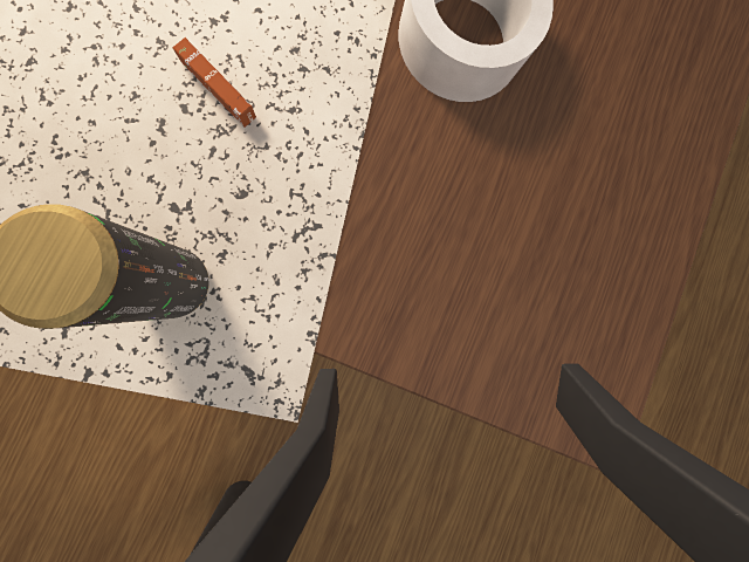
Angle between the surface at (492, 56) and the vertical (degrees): 90
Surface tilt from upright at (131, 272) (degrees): 0
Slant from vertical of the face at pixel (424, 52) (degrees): 0
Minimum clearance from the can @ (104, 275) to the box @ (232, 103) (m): 0.106
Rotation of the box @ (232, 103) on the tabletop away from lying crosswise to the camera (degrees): 45
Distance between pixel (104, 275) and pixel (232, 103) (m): 0.179
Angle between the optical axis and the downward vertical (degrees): 7
